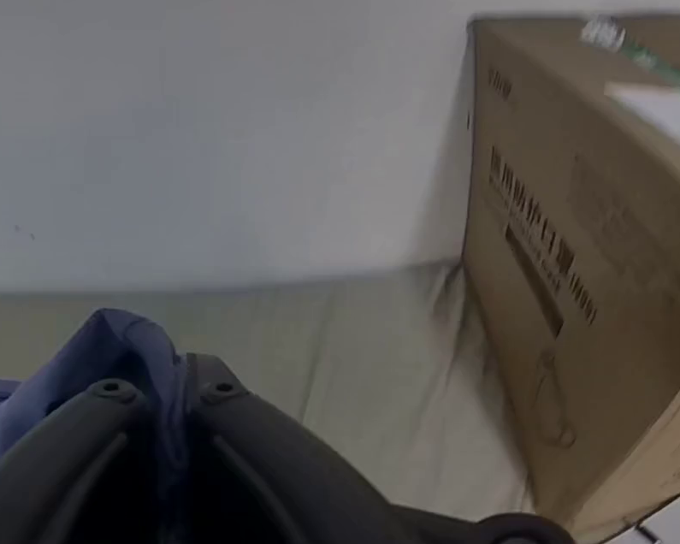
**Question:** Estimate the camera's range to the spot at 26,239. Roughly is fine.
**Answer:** roughly 97 cm

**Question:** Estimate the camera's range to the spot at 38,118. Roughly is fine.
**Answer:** roughly 79 cm

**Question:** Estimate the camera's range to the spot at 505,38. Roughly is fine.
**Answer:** roughly 64 cm

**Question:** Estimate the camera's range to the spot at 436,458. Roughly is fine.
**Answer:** roughly 73 cm

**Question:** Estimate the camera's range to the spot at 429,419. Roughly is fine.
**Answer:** roughly 78 cm

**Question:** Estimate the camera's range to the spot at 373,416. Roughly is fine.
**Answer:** roughly 79 cm

